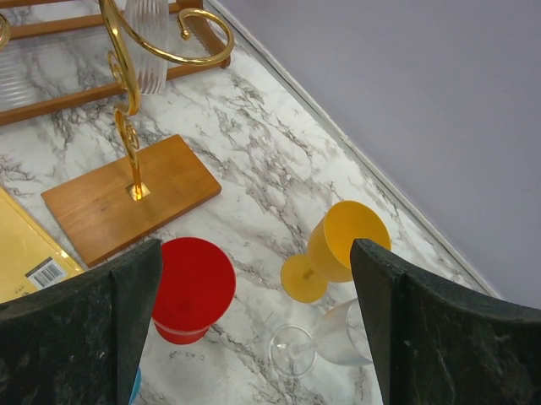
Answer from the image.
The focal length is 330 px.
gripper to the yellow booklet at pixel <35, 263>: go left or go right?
left
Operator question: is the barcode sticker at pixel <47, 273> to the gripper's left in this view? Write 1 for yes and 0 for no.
1
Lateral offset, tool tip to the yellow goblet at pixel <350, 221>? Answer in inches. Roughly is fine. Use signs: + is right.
4
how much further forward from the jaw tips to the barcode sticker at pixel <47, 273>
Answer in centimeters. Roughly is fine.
11
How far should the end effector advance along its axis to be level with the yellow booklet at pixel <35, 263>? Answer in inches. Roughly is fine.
5
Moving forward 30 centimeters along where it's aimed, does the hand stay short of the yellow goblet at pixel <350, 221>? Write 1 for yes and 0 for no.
0
